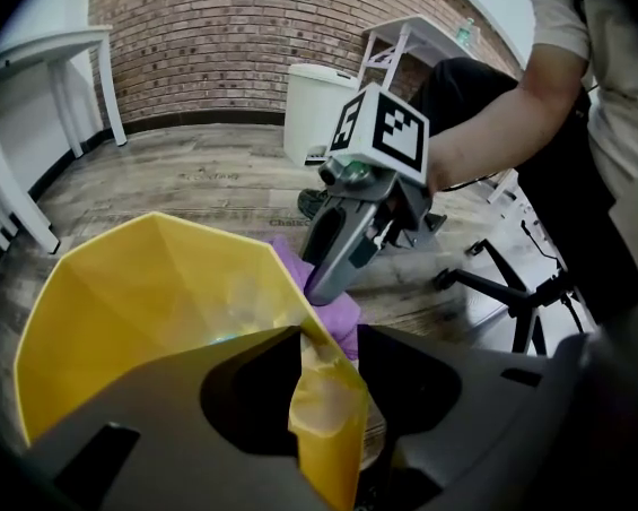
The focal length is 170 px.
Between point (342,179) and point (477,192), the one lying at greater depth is point (477,192).
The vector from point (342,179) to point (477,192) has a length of one hundred ninety-six centimetres.
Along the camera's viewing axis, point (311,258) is eighteen centimetres out.
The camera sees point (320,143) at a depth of sixty-four centimetres.
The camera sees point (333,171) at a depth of fifteen centimetres.
